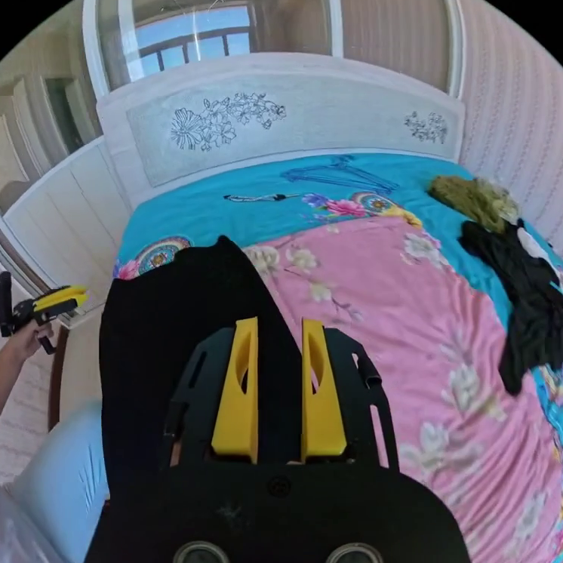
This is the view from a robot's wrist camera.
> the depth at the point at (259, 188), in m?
0.746 m
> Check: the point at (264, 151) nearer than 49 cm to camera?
No
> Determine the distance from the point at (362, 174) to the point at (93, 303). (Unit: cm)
178.5 cm
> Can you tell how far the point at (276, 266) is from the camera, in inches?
18.2 in
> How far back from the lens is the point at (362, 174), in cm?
80.7 cm
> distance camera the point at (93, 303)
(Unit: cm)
115.0 cm
